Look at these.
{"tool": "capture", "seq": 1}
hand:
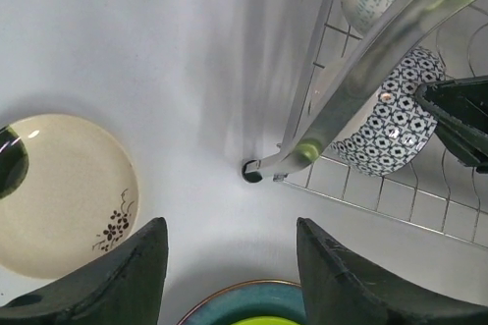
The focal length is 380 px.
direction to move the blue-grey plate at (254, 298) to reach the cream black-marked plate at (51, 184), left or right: left
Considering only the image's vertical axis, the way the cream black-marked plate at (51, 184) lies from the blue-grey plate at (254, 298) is up.
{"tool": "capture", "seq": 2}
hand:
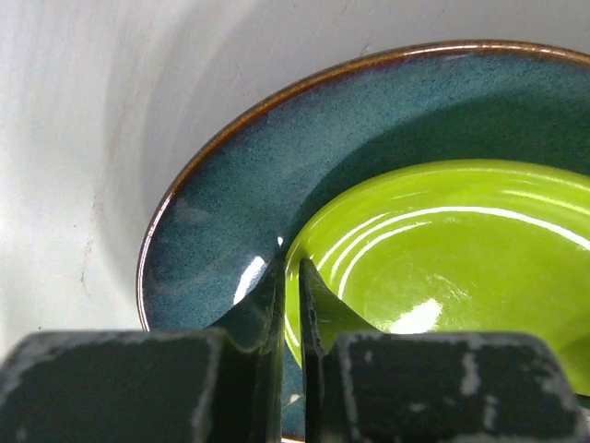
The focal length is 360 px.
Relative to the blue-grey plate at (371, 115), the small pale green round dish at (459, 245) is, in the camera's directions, 38 mm to the right, 39 mm down and 28 mm forward.
